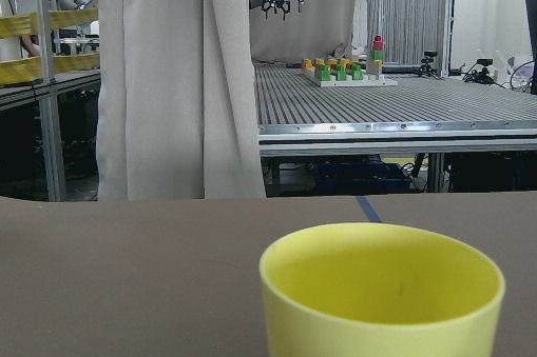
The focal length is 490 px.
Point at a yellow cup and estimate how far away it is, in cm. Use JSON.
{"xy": [375, 305], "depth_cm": 19.3}
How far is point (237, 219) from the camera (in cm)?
43.7
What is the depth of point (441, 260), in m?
0.179
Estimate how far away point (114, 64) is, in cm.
97.7
